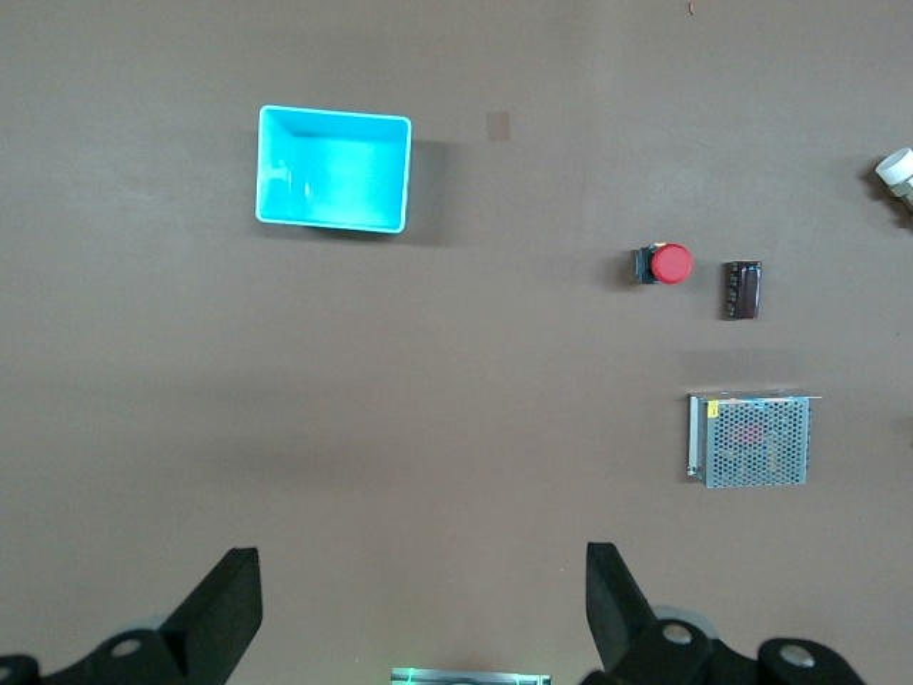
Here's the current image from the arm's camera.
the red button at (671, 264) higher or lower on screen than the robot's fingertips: higher
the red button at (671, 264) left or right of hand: right
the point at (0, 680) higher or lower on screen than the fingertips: lower
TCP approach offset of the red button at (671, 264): 37.3 centimeters
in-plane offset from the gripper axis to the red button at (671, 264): 21.0 centimeters to the right / 11.0 centimeters up
